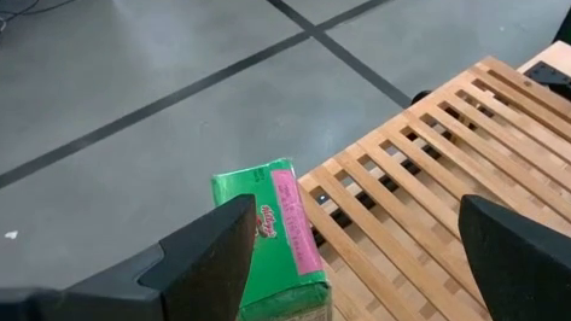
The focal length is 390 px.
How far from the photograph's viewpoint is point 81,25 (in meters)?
2.33

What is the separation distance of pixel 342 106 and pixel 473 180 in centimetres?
147.9

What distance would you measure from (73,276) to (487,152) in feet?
4.75

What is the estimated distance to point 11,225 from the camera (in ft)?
5.09

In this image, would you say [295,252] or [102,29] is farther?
[102,29]

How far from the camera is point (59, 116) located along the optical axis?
1.89 metres

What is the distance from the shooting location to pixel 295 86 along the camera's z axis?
1.89m

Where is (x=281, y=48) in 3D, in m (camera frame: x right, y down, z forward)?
(-0.014, -0.596, 2.078)

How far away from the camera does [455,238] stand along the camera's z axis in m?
0.31

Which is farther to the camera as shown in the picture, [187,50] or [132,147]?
[187,50]

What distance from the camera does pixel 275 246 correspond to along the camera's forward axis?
0.563ft

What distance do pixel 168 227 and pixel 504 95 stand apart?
4.323 feet

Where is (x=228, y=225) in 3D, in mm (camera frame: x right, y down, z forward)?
(-12, 13, 84)

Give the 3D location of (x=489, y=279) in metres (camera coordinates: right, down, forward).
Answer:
(0.047, 0.027, 0.086)

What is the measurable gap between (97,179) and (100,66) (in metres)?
0.73

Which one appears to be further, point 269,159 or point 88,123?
point 88,123

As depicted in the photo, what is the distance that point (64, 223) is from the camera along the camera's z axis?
1.53 meters

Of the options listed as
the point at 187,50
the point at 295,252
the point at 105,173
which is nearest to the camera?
the point at 295,252

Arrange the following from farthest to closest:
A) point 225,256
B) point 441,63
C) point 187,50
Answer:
point 187,50, point 441,63, point 225,256

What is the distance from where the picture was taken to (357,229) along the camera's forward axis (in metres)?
0.33

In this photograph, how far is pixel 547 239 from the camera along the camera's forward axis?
72 mm

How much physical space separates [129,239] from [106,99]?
31.17 inches

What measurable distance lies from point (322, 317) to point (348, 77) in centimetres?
179.9
